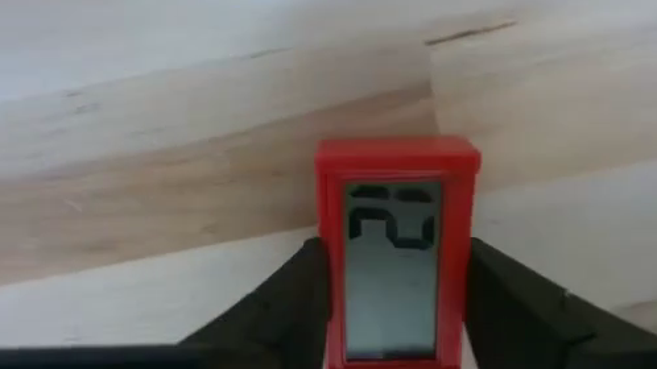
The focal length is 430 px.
The scene depth at the point at [1, 215] is 9 centimetres.
The point at [425, 273] has a depth from the camera of 9 centimetres.
Measured from the camera, the point at [139, 28] is 8 centimetres away.
The depth of the point at [273, 128] is 8 centimetres.
The point at [128, 99] lies at roughly 8 centimetres from the camera.
The estimated depth of the point at [467, 65] from the camera is 8 centimetres.
Measured in 3D, the distance from the point at [273, 128] to the point at [467, 65] is 4 centimetres.
